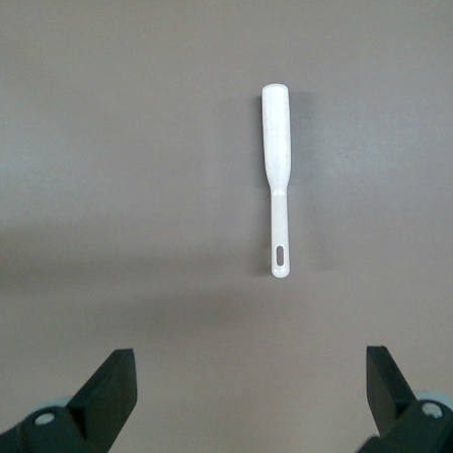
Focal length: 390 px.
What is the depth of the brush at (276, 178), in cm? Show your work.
Actual span ≈ 27.2 cm
Endpoints: (276, 84), (276, 277)
Span in pixels = 277 − 84 = 193 px
Depth = focal length × actual span / span in pixels = 390 × 27.2 / 193 = 55.0 cm
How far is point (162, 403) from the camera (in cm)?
63.6
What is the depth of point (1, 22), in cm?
60.6
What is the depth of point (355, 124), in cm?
61.1
